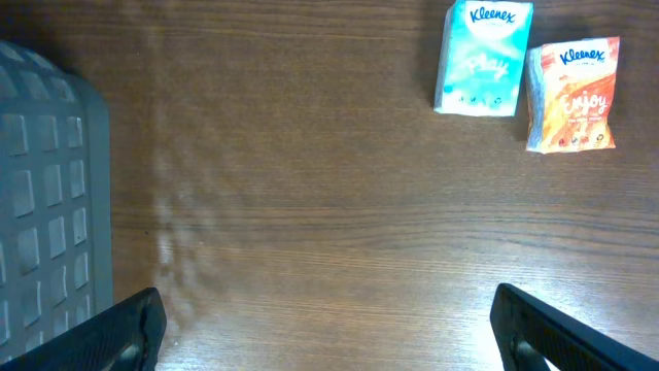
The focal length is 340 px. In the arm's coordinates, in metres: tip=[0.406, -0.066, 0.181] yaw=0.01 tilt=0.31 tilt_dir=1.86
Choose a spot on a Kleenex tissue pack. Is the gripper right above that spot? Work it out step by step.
Kleenex tissue pack: pixel (486, 25)
Where the gripper would land: (349, 190)
Gap right in the image ≈ 0.092 m
Gap up in the image ≈ 0.122 m
Image right, in the arm's axes = (cos(yaw), sin(yaw)) = (cos(0.01), sin(0.01)) = (1.000, 0.010)
Image up, in the arm's axes = (-sin(yaw), cos(yaw)) = (-0.010, 1.000)
Move = gap right × image right + gap up × image up = 0.092 × (1.000, 0.010) + 0.122 × (-0.010, 1.000) = (0.091, 0.123) m
Goal = tip + move = (0.406, -0.066) + (0.091, 0.123) = (0.497, 0.057) m
Distance to move = √(0.091² + 0.123²) = 0.153 m
Lined up (within 0.02 m)? 0.153 ≥ 0.02, so no
